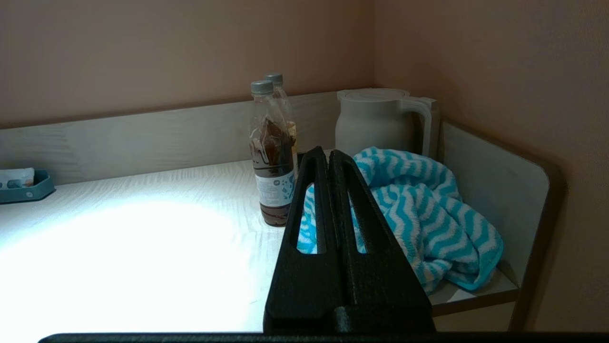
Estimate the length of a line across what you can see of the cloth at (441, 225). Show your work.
Physical size ≈ 19.6 cm
Edge pixels: (400, 151), (476, 288)
Apparent size = sqrt((476 - 400)^2 + (288 - 151)^2) = 157 px
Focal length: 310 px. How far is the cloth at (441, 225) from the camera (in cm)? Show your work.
Distance from the camera = focal length * physical size / apparent size = 310 * 19.6 / 157 = 38.7 cm
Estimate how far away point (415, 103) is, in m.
0.459
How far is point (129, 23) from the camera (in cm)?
65.2
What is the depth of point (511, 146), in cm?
35.4
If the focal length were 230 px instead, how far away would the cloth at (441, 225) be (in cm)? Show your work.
Distance from the camera = focal length * physical size / apparent size = 230 * 19.6 / 157 = 28.7 cm
